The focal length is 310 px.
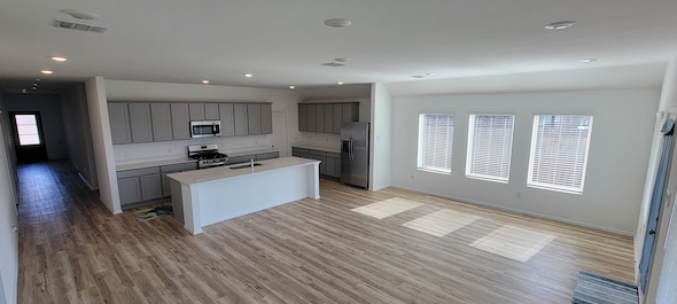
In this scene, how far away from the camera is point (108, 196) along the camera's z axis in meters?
5.84

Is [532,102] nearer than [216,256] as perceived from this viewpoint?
No

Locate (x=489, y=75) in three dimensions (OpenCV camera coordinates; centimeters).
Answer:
(246, -125, 515)

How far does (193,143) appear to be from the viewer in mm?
7303

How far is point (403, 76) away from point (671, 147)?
3.50 metres

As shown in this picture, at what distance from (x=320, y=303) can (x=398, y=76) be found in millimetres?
3842

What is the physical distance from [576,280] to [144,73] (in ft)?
21.6

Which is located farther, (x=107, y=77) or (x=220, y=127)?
(x=220, y=127)

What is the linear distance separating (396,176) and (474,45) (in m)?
5.18

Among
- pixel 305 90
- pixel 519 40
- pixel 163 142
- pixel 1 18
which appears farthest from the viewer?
pixel 305 90

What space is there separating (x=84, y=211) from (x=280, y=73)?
180 inches

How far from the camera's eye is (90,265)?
387cm

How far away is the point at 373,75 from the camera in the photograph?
5246 millimetres

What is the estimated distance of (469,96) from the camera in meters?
6.25

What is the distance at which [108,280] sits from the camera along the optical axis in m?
3.55

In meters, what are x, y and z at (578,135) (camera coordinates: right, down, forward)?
(3.98, -0.26, 5.21)

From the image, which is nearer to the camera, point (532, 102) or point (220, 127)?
point (532, 102)

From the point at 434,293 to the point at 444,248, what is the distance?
1.15 metres

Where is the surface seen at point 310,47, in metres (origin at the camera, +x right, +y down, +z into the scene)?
(-0.26, -0.95, 2.88)

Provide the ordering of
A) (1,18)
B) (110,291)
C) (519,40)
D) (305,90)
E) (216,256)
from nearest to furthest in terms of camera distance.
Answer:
(1,18)
(519,40)
(110,291)
(216,256)
(305,90)

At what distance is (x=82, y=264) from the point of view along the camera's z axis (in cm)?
390

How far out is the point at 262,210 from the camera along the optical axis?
19.7ft

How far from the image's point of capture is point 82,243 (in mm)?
4473
